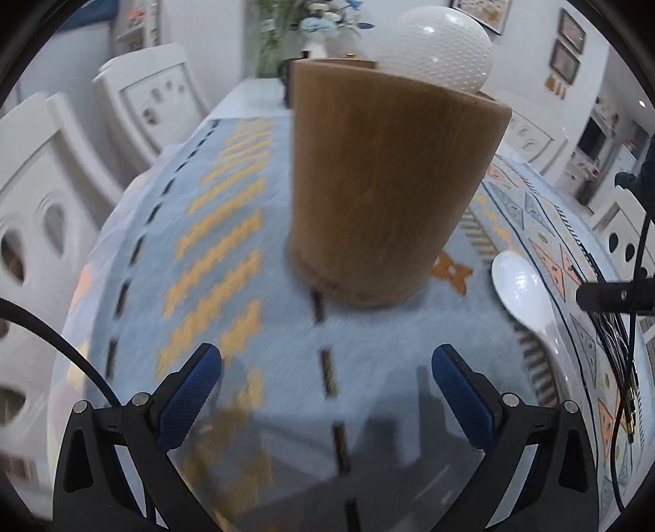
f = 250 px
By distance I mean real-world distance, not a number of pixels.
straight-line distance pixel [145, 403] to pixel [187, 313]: 8.1 cm.
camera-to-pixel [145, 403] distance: 6.3 cm.
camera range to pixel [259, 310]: 14.2 cm.
